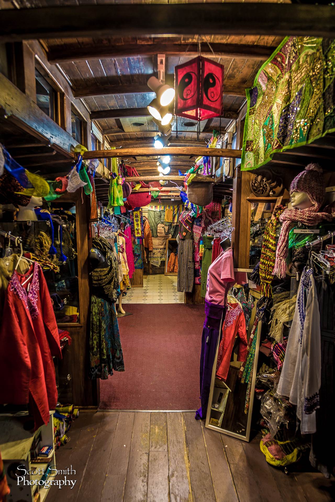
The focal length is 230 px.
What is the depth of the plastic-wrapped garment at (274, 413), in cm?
202.0
